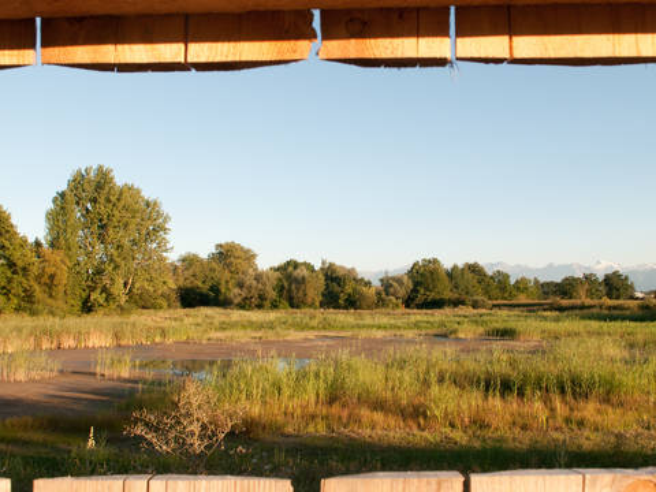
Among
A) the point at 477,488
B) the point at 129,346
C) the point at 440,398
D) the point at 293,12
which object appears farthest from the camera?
the point at 129,346

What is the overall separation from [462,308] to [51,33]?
62.2 metres

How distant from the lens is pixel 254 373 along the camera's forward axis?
33.4 feet

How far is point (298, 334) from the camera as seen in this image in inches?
1176

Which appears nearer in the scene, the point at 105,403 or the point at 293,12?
the point at 293,12

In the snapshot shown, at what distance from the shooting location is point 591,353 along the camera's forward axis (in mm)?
13344

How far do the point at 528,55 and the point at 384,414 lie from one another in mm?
7138

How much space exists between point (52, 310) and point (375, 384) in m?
36.7

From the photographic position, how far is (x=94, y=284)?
47.7 meters

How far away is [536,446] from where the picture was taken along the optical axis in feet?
22.7

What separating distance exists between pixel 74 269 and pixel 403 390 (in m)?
43.5

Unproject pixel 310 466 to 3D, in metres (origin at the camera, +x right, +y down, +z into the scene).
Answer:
(-0.17, 2.26, 5.97)

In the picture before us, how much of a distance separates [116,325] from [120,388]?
1613cm

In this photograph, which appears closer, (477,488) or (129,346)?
(477,488)

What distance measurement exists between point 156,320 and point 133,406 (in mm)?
32465

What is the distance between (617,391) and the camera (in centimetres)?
962

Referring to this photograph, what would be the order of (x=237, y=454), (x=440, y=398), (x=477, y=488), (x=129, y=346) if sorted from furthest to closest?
(x=129, y=346)
(x=440, y=398)
(x=237, y=454)
(x=477, y=488)

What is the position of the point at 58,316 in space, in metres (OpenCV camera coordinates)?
(-18.28, 4.78, 39.83)

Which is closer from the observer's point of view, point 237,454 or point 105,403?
point 237,454

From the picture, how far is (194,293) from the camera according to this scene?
69.3m

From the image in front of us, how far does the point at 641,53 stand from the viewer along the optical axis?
2.43 metres

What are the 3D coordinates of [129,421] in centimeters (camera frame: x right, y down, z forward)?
(-299, 265, 883)

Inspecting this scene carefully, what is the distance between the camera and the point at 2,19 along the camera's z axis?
2.64 metres
